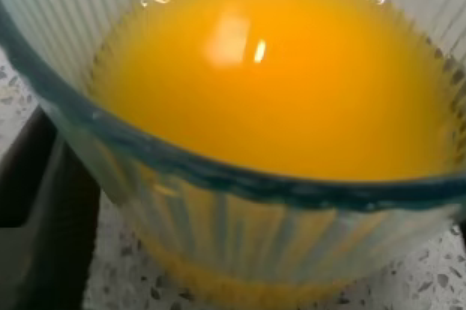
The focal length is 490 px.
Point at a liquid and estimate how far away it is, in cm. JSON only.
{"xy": [274, 72], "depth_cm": 11.6}
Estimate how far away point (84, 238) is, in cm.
8.8
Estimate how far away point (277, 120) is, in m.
0.11
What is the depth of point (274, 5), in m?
0.13
